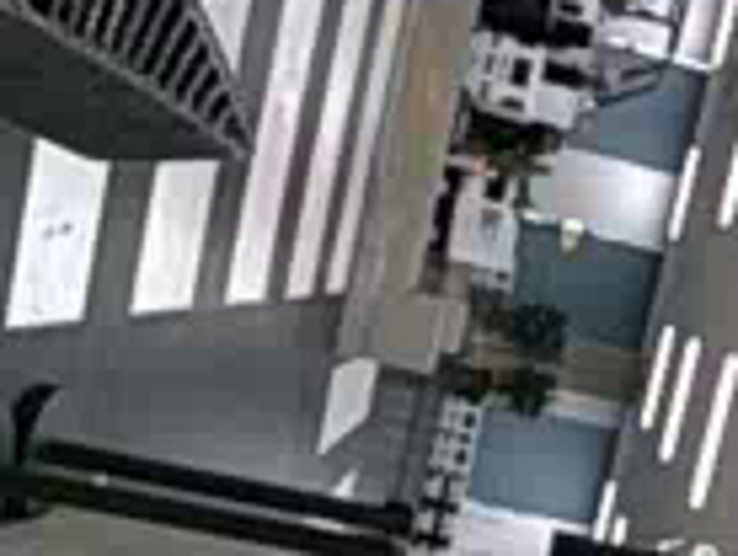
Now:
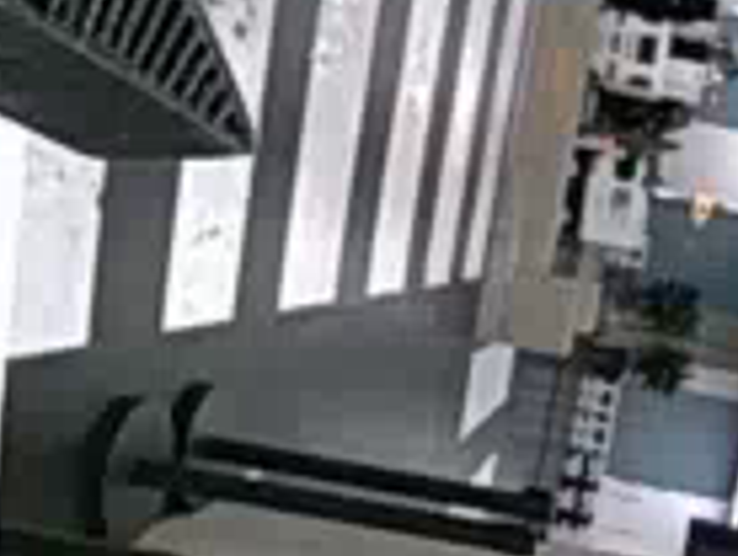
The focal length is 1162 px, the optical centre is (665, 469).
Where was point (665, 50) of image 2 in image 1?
[539, 74]
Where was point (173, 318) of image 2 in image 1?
[18, 315]
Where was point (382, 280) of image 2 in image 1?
[242, 288]
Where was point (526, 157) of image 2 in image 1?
[395, 172]
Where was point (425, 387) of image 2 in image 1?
[283, 399]
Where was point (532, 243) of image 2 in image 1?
[398, 259]
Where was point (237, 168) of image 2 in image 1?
[93, 164]
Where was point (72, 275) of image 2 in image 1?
out of view
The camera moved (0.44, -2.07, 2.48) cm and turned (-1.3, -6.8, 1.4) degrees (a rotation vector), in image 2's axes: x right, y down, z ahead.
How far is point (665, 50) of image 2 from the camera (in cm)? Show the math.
Match in image 1: (539, 74)
Lens distortion: small
With the camera's turn undone = (539, 74) rotated by (1.3, 6.8, -1.4) degrees = (667, 48)
Shift in x = 667 − 665 = 2 px, too small to triangulate
Estimated depth ≈ 781.2 cm
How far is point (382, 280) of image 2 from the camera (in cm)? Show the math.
Match in image 1: (242, 288)
Lens distortion: small
With the camera's turn undone = (242, 288) rotated by (1.3, 6.8, -1.4) degrees = (387, 276)
Shift in x = 387 − 382 = 5 px, too small to triangulate
Estimated depth ≈ 422.5 cm
